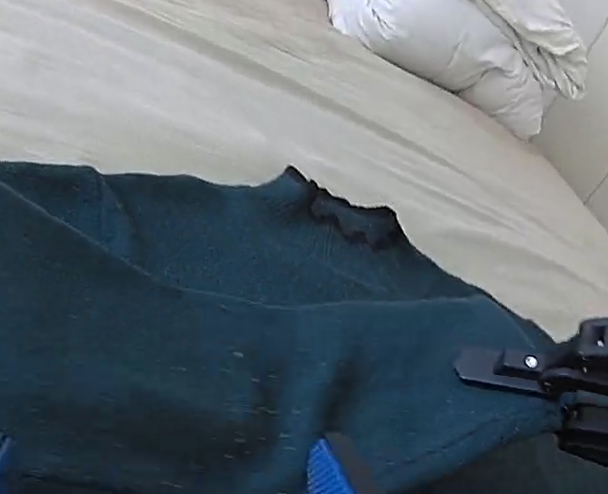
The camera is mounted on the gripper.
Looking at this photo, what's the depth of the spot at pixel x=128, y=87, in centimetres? About 41.4 cm from the camera.
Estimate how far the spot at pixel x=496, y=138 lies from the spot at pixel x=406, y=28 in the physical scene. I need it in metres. I get 0.307 m.
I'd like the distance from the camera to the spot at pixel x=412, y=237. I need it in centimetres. Its depth is about 49.6 cm.
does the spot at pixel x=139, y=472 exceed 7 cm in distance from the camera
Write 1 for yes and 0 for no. 1
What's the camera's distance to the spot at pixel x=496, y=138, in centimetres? The depth is 121.4 cm.
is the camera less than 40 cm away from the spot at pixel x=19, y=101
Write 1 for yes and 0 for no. 1
